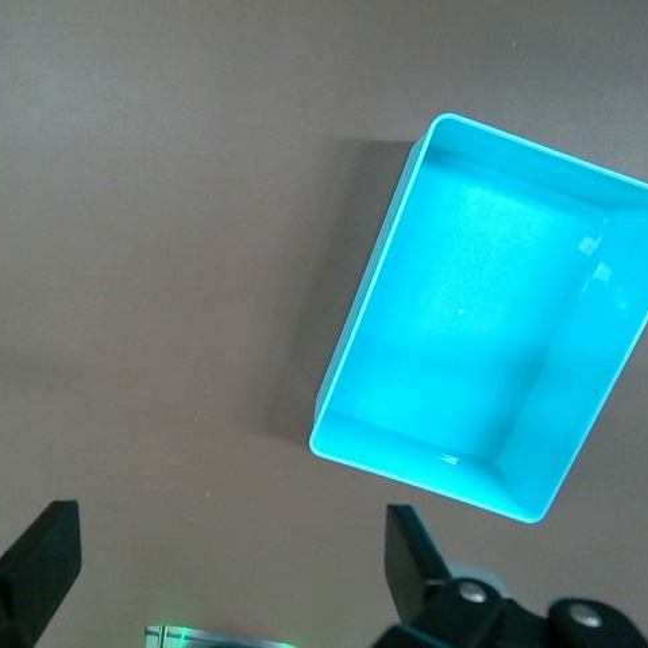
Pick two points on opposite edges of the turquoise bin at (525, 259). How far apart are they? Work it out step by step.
True size ≈ 32.0 cm
Edges: (438, 492), (566, 155)
Size in pixels = sqrt((566 - 438)^2 + (492 - 155)^2) = 360 px
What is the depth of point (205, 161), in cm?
53.4
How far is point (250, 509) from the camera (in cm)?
62.7
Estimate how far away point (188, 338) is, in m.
0.579
